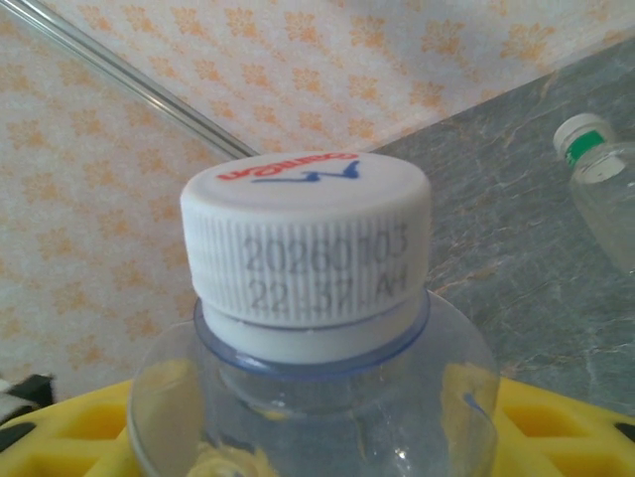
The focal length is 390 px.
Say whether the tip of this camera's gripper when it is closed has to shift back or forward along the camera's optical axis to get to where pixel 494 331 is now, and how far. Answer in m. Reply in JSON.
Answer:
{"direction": "forward", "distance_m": 0.247}

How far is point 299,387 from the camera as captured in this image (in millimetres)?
69

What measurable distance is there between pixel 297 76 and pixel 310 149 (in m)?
0.185

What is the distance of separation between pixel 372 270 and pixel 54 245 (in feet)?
2.403

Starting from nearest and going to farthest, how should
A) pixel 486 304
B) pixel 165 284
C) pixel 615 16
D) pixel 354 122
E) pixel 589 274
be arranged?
1. pixel 589 274
2. pixel 486 304
3. pixel 615 16
4. pixel 354 122
5. pixel 165 284

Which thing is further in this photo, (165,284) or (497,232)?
(165,284)

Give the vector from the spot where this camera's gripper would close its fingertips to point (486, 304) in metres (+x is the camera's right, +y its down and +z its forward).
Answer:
(0.153, 0.029, 0.266)

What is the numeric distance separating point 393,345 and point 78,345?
72.4 centimetres

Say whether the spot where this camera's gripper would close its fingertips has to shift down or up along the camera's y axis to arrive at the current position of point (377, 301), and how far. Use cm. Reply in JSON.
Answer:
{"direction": "up", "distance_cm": 2.4}

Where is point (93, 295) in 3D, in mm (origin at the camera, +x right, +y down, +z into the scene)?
(-392, 104, 662)

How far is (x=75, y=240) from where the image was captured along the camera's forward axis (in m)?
0.658

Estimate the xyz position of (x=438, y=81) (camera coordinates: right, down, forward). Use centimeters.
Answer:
(15.9, -20.9, 52.8)

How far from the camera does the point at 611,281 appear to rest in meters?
0.288

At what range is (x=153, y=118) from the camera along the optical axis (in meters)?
0.759

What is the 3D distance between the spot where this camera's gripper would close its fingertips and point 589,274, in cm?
29.7

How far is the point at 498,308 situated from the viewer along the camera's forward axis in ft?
1.144

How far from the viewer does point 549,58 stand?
0.443 metres

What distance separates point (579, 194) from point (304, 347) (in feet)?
1.028

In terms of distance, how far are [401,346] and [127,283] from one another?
72.5cm

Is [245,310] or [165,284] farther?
[165,284]

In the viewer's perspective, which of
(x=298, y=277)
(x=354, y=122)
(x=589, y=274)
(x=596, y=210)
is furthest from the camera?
(x=354, y=122)

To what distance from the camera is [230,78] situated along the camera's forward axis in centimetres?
66.4

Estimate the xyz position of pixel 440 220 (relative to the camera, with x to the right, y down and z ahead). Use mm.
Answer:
(141, -18, 462)

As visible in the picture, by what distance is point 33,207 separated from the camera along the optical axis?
2.063 ft

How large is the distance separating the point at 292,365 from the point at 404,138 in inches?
23.21

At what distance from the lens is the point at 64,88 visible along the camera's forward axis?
26.67 inches

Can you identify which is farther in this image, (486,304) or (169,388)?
(486,304)
